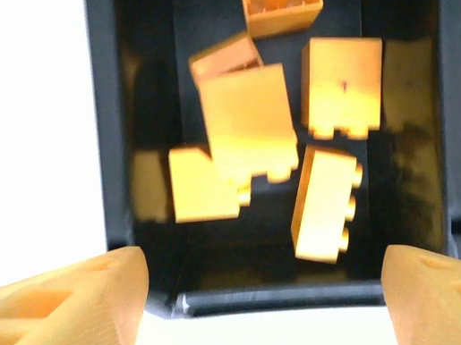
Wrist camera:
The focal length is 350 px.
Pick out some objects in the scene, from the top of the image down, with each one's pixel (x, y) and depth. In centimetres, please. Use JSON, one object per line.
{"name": "orange toy brick", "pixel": [239, 52], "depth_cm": 16.3}
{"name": "orange toy brick", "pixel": [341, 80], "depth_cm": 15.6}
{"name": "orange toy brick", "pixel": [251, 132], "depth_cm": 13.3}
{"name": "orange toy brick", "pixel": [199, 192], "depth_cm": 15.8}
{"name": "orange toy brick", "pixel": [324, 202], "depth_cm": 16.0}

